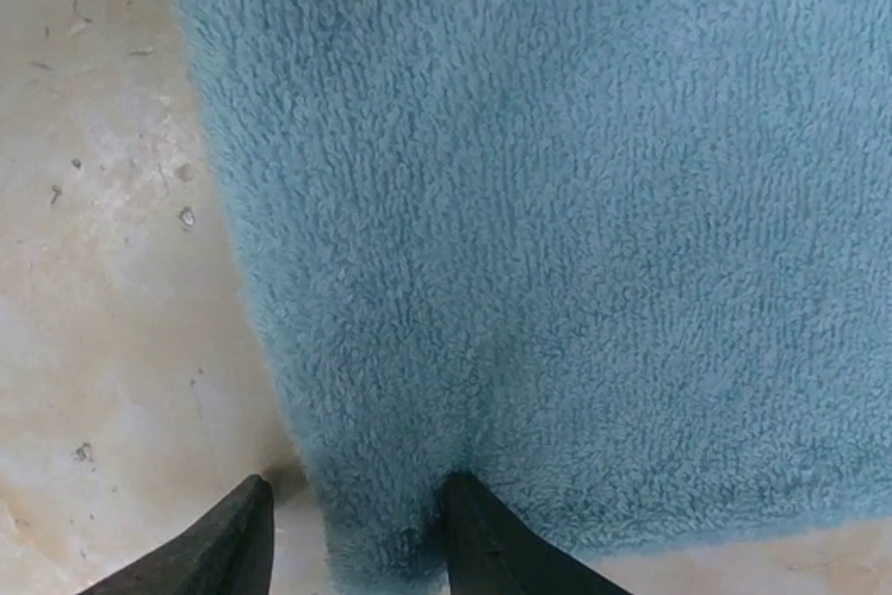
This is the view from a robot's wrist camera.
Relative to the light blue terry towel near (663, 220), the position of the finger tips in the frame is lower.
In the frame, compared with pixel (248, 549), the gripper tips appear higher.
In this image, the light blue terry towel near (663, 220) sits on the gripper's right.
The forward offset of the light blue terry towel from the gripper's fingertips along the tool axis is 2.3 centimetres.
